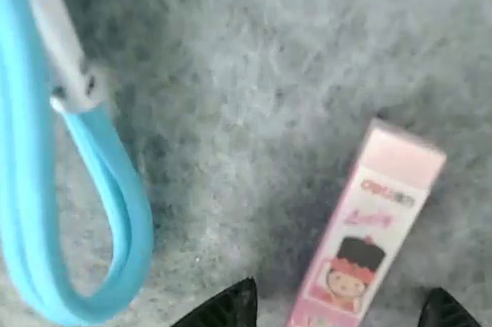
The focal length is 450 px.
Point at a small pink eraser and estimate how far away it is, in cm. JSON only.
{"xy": [397, 167], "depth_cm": 9.4}
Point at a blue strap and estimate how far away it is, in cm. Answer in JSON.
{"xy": [11, 47], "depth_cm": 7.5}
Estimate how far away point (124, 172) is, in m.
0.10
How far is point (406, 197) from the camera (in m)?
0.10
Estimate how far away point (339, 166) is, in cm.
10.9
